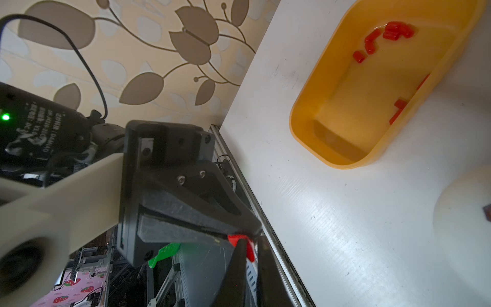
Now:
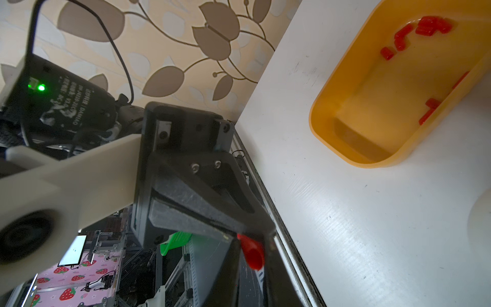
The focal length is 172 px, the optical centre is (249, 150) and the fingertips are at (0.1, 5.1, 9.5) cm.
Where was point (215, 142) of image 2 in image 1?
[198, 153]
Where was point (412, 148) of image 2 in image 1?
[385, 147]
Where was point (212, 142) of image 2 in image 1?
[195, 154]
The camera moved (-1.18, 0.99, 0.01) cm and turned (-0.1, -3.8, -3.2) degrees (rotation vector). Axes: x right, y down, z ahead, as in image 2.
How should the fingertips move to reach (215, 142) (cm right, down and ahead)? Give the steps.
In image 1: (198, 153)
Lens distortion: small
Corrected for the turn = (198, 153) rotated by (0.1, 3.8, 3.2) degrees = (210, 150)
Disparity in y = 150 - 142 = 8 px, too small to triangulate
Depth ≈ 15.5 cm
Right of the camera = (x - centre x) * depth / focal length = (215 - 249) * 15.5 / 172 = -3.1 cm
Down from the camera = (y - centre y) * depth / focal length = (142 - 150) * 15.5 / 172 = -0.7 cm
From the fingertips = (right, down, depth) - fingertips = (-3.1, -0.7, 15.5) - (0.1, 5.1, 9.5) = (-3.2, -5.8, 6.0) cm
Between the fingers? no
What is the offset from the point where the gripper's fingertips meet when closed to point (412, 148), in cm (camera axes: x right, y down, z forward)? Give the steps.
In image 1: (385, 147)
Lens distortion: small
Corrected for the turn = (385, 147) rotated by (0.1, 3.8, 3.2) degrees = (405, 155)
Disparity in x = 405 - 412 = -7 px, too small to triangulate
Depth ≈ 23.0 cm
Right of the camera = (x - centre x) * depth / focal length = (412 - 249) * 23.0 / 172 = 21.8 cm
Down from the camera = (y - centre y) * depth / focal length = (148 - 150) * 23.0 / 172 = -0.3 cm
From the fingertips = (right, down, depth) - fingertips = (21.8, -0.3, 23.0) - (0.1, 5.1, 9.5) = (21.7, -5.4, 13.5) cm
Between the fingers? no
